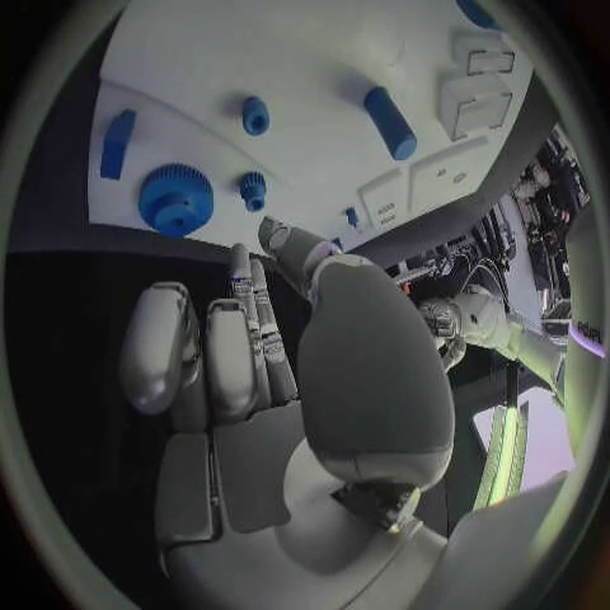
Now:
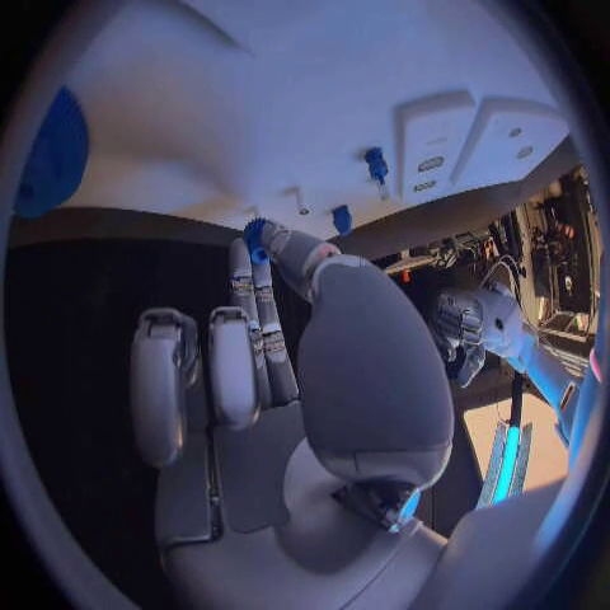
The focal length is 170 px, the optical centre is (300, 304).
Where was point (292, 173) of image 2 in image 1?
[305, 226]
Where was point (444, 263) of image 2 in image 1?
[439, 273]
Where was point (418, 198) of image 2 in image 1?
[387, 227]
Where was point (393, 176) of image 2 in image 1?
[364, 218]
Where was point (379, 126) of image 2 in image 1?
[349, 200]
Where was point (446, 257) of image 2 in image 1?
[441, 266]
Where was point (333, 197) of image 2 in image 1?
[329, 235]
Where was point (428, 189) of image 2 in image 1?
[392, 220]
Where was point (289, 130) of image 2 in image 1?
[304, 209]
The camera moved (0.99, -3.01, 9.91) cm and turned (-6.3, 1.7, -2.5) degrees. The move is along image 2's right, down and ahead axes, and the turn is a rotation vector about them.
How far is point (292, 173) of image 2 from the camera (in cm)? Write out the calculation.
Same point in image 1: (305, 226)
Lens distortion: too large to triangulate
Depth by eye ≈ 11.0 cm
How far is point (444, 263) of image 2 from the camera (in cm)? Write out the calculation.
Same point in image 1: (439, 273)
Lens distortion: too large to triangulate
Depth by eye ≈ 103.5 cm
